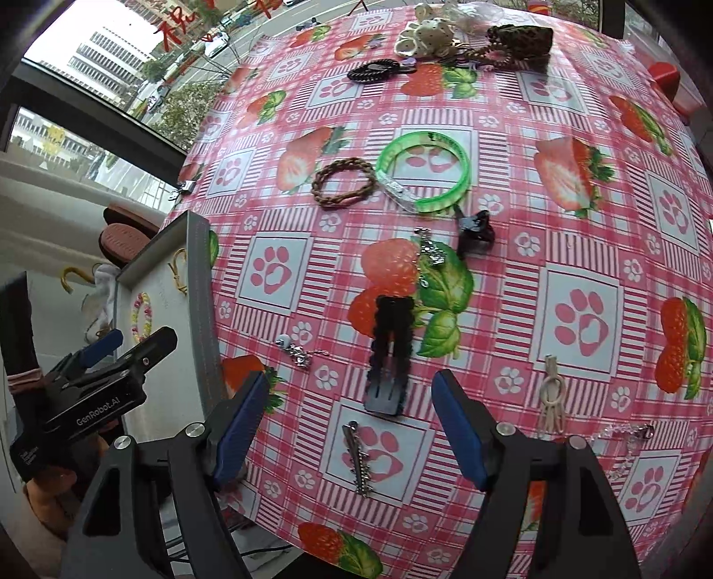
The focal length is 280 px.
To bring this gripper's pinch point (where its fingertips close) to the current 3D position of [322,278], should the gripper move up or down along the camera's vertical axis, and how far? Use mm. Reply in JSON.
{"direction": "up", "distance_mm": 58}

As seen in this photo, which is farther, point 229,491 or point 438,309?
point 229,491

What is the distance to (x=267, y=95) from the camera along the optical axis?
1.077ft

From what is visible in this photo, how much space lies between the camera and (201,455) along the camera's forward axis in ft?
0.211

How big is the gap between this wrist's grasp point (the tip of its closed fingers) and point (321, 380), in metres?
0.082

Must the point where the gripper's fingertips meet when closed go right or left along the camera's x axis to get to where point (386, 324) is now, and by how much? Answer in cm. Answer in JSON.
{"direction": "right", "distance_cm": 2.5}

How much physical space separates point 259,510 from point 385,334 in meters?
0.218

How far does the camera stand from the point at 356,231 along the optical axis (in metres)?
0.217

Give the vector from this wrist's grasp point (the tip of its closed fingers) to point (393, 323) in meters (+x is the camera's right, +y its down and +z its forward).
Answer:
(0.029, -0.024, 0.056)

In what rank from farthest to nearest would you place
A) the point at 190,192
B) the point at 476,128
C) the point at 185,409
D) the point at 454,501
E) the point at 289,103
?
the point at 190,192, the point at 289,103, the point at 185,409, the point at 476,128, the point at 454,501

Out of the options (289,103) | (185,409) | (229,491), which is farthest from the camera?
(289,103)

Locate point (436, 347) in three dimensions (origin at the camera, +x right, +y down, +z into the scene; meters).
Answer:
(0.059, 0.029, 0.177)

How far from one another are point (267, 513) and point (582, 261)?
1.138 feet

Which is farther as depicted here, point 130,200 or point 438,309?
point 130,200

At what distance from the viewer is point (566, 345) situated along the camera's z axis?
0.140 metres

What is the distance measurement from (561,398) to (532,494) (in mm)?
73

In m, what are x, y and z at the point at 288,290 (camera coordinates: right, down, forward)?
(-0.052, -0.012, 0.232)

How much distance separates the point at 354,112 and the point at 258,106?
194mm

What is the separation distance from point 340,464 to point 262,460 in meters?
0.081

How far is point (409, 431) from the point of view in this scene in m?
0.173

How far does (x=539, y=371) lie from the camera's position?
145 millimetres

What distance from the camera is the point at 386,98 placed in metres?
0.234

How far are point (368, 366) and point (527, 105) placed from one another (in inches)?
11.43

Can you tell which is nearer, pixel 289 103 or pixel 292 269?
pixel 292 269

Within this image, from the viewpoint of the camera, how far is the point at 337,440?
19.3cm

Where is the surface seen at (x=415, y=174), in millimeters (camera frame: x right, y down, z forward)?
(55, -108, 205)

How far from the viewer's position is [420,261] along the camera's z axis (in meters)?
0.192
